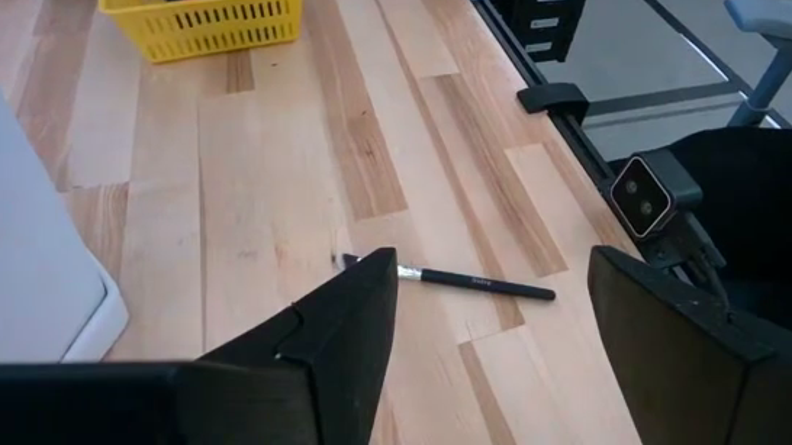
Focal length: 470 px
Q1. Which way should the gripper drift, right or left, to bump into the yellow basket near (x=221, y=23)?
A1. Left.

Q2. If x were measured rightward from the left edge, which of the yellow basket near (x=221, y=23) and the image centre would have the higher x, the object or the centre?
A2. The centre.

